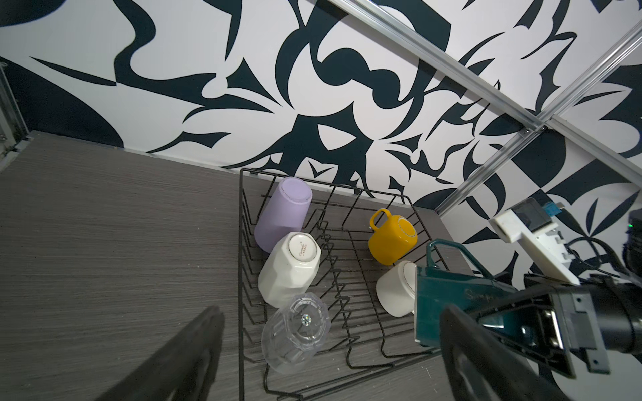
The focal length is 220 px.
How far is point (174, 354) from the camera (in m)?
0.073
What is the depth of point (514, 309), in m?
0.217
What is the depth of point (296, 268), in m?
0.308
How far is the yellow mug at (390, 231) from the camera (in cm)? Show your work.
True size: about 11.4 cm
Endpoints: (369, 249), (406, 219)
Apparent size = sqrt((406 - 369)^2 + (249 - 219)^2) = 48 px
Depth = focal length * true size / apparent size = 220 * 11.4 / 48 = 52.2 cm
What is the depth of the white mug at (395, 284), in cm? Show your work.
True size: about 10.3 cm
Endpoints: (394, 316), (396, 264)
Apparent size = sqrt((396 - 394)^2 + (316 - 264)^2) = 52 px
Depth = focal length * true size / apparent size = 220 * 10.3 / 52 = 43.6 cm
